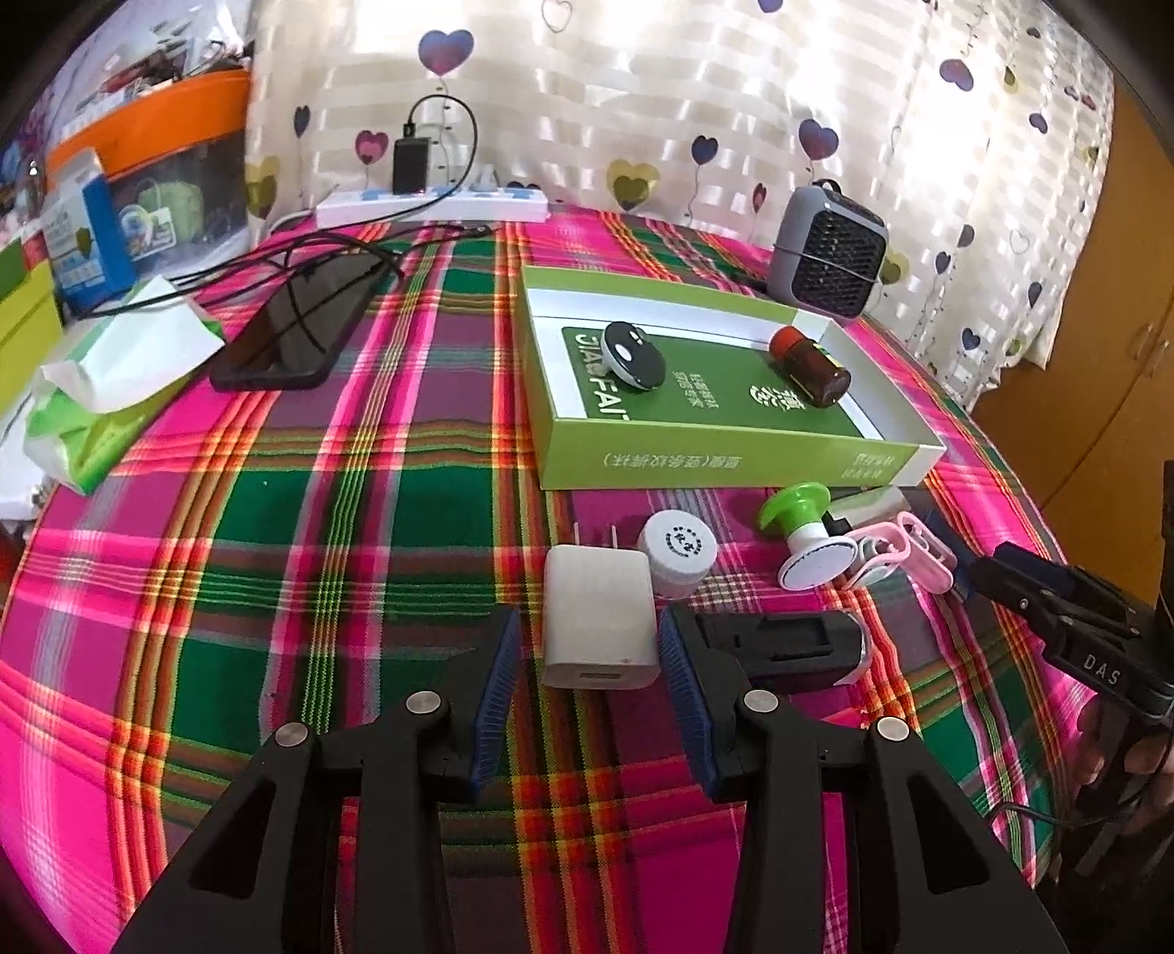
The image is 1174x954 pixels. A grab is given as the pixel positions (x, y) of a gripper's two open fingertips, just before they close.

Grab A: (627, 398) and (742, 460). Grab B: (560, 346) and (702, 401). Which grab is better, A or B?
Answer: B

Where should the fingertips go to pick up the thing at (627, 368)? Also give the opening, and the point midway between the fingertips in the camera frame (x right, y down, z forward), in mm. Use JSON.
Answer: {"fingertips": [[576, 357], [683, 389]], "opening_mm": 59, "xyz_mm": [23, -66, 231]}

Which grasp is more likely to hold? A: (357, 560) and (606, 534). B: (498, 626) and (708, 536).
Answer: B

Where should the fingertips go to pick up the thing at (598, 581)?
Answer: [[507, 627], [724, 568]]

